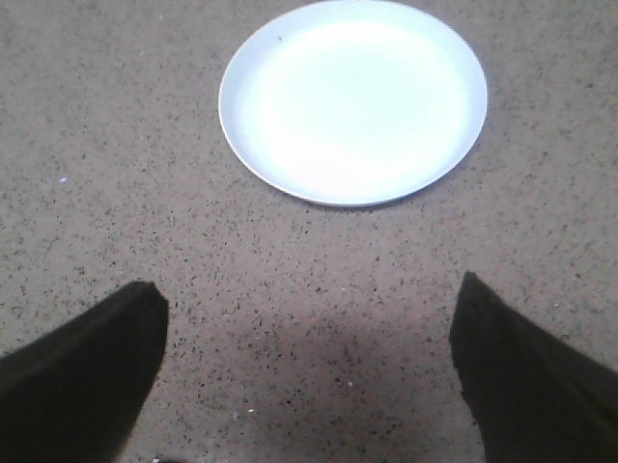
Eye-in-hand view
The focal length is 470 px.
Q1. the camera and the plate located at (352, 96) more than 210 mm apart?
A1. Yes

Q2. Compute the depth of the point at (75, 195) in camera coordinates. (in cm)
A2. 32.6 cm

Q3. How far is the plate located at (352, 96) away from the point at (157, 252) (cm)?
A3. 17.6 cm

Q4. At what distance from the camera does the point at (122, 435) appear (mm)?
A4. 90 mm

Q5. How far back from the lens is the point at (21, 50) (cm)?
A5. 39.7 cm

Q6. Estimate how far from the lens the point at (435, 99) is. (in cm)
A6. 34.0 cm

